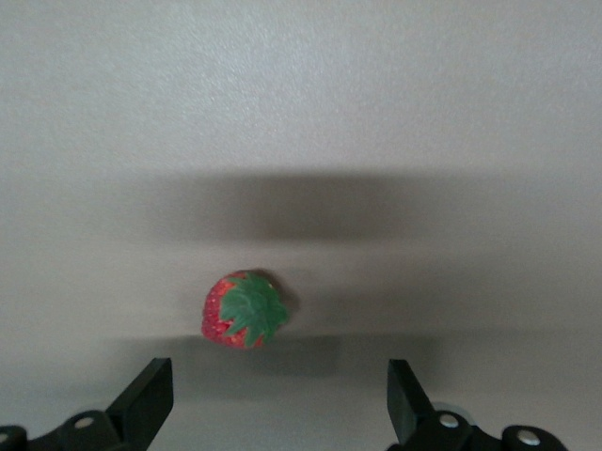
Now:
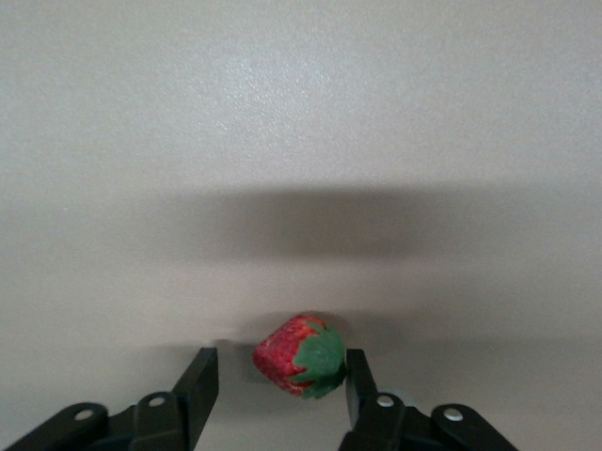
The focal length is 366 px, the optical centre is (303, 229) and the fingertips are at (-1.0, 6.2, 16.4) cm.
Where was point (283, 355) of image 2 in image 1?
[212, 314]
